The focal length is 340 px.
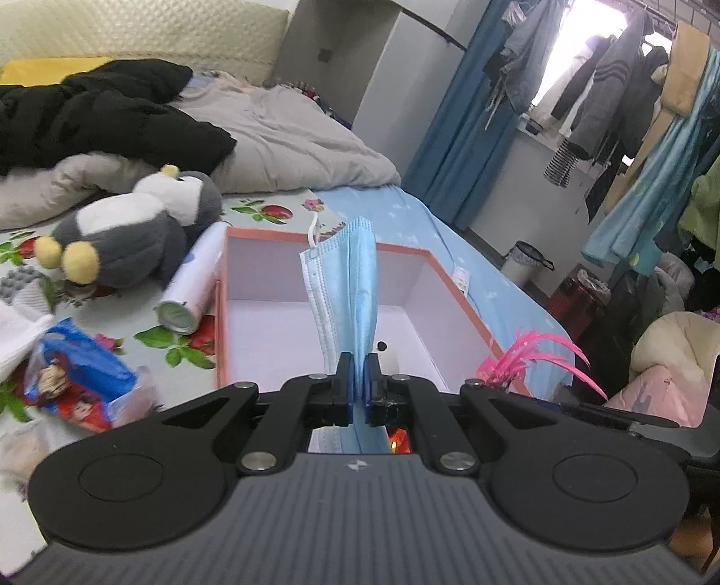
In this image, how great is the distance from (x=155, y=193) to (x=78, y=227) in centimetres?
12.9

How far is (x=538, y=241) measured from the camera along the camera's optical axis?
2.069 metres

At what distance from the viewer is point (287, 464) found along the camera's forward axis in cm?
5.9

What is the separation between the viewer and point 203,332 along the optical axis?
396 mm

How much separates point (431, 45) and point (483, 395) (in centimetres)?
228.2

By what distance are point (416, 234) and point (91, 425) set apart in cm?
76.4

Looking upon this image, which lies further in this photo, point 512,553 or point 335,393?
point 335,393

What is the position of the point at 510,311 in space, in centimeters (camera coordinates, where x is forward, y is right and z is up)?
(70.4, 34.0, -6.5)

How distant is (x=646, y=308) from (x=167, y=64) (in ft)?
6.616

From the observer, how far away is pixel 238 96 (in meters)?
0.942

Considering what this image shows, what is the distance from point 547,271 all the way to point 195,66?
98.16 inches

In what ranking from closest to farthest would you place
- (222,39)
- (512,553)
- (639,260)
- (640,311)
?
(512,553), (639,260), (640,311), (222,39)

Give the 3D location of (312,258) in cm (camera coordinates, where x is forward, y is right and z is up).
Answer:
(19.7, -2.8, 1.4)

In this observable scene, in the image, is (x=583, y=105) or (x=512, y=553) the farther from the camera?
(x=583, y=105)

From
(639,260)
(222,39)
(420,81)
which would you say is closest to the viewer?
(639,260)

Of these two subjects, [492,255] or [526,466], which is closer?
[526,466]

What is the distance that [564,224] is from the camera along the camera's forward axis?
6.255 ft

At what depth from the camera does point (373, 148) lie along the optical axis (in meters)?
2.119

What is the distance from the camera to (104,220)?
32.3 centimetres

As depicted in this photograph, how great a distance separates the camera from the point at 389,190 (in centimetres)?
100.8

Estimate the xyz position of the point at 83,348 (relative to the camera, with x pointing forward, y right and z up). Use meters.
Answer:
(0.233, -0.259, -0.062)

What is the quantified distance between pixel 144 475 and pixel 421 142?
2602 millimetres

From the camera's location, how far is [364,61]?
1.686 m
